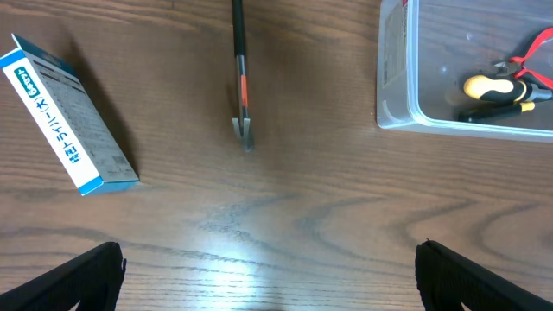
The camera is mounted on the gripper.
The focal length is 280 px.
In a left-right flipped copy of this image, is the yellow-and-black screwdriver located at <517, 95> to the right or left of the gripper? Answer: left
Which side of centre, right or left, is the only one the part of the box located at <45, 81> is absent from? Answer: right
On which side of the yellow-and-black screwdriver located at <517, 95>, right or left as the camera sees it, should a brace go so it doesn't tip when the gripper pulls it sideways? Answer: left
What sign is the box located at <45, 81>'s horizontal offset from centre if leftward counts as positive, negative or positive? Answer: positive
